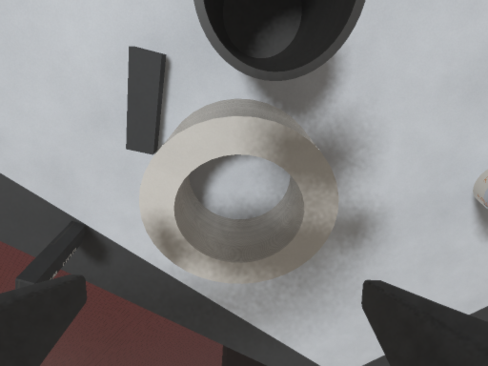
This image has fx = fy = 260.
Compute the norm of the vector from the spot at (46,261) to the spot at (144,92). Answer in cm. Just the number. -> 13.2
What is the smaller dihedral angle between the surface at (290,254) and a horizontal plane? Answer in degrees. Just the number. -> 0
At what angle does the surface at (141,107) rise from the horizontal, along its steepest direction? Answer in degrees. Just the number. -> 0
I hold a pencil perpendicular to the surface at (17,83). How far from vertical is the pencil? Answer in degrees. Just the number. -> 0
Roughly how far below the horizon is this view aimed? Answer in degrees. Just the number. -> 62
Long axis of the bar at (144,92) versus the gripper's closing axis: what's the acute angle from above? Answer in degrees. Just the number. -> 76
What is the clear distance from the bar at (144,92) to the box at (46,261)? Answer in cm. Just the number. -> 8.8
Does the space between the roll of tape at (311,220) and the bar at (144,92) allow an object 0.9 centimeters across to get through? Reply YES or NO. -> NO
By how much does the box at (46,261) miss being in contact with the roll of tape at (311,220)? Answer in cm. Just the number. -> 7.8
